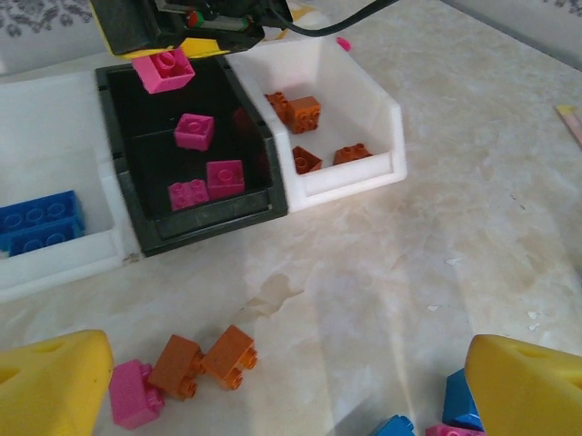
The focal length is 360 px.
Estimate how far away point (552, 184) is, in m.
0.381
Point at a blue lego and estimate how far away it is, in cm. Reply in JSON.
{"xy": [459, 412], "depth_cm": 22.0}
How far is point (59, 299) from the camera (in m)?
0.274
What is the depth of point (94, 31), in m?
0.470
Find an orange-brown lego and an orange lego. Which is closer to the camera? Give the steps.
Orange-brown lego: at (233, 351), depth ≈ 22.7 cm
Orange lego: at (344, 152), depth ≈ 35.3 cm
Depths: 22.7 < 35.3
Closer: orange-brown lego
